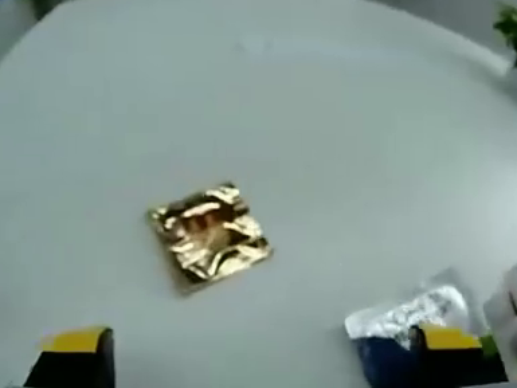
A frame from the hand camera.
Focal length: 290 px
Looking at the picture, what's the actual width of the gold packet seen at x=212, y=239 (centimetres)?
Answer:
5.8 centimetres
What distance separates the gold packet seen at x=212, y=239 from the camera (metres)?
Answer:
0.176 metres
